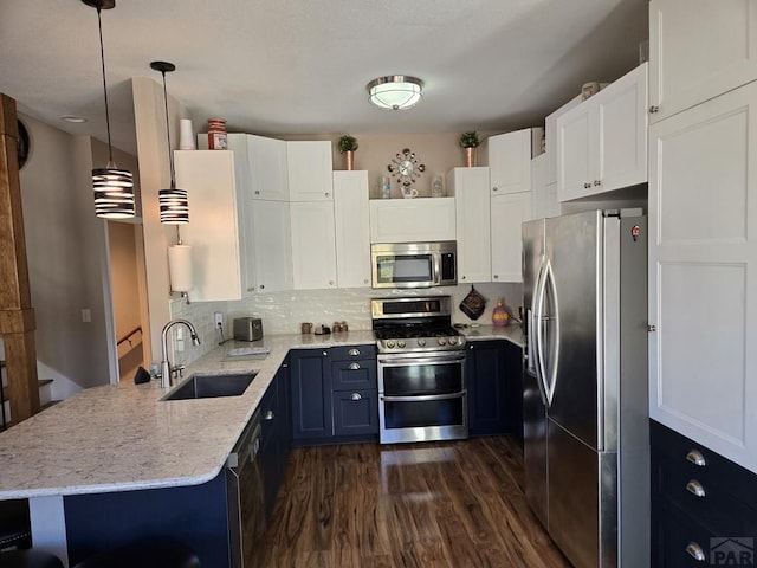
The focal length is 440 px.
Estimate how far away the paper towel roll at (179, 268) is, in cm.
261.7
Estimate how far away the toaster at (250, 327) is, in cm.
386.3
